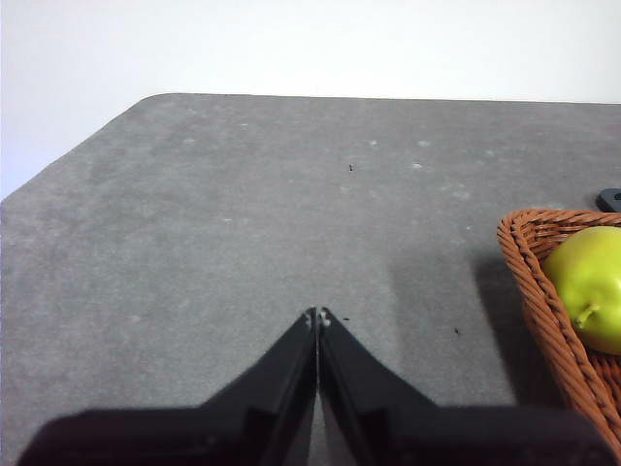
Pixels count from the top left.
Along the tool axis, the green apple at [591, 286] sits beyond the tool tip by 9.0 centimetres.
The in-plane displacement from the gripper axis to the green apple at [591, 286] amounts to 14.1 centimetres right and 3.4 centimetres down.
